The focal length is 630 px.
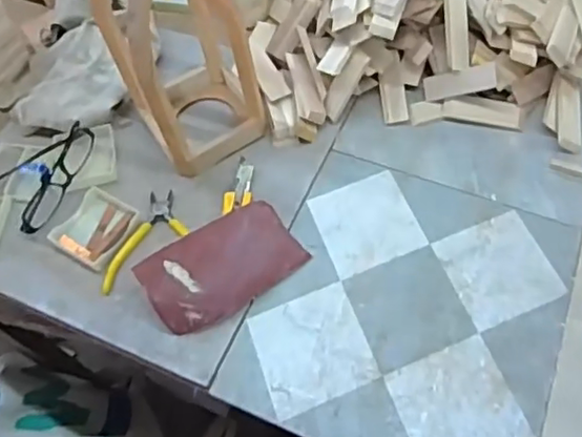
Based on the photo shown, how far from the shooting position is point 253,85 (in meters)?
0.689

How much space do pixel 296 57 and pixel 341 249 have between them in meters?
0.246

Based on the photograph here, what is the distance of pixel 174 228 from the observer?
28.59 inches

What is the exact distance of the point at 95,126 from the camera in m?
0.775

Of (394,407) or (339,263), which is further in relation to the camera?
(339,263)

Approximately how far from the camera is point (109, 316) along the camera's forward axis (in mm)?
694

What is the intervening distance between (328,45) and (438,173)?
0.676 ft

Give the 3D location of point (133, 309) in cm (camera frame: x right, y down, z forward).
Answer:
(-16.1, 9.0, 69.6)

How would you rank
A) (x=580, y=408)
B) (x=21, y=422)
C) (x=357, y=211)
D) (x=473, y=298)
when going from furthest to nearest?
(x=21, y=422), (x=357, y=211), (x=473, y=298), (x=580, y=408)

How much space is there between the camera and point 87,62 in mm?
804

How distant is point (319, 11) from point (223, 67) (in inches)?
5.75

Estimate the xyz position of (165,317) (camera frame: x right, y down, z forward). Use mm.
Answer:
(-121, 93, 657)

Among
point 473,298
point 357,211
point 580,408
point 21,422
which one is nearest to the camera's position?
point 580,408

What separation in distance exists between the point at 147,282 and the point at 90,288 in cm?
8.8

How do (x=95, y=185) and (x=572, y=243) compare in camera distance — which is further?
(x=95, y=185)

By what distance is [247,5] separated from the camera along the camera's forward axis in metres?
0.836

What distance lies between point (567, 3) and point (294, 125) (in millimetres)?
387

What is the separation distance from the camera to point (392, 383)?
0.629 metres

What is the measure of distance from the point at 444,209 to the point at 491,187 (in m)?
0.066

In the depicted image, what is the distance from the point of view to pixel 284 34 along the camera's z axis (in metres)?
0.778

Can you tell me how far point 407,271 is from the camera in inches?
26.76

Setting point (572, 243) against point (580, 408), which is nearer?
point (580, 408)

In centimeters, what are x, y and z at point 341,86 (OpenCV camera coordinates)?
(6.3, -16.2, 74.8)
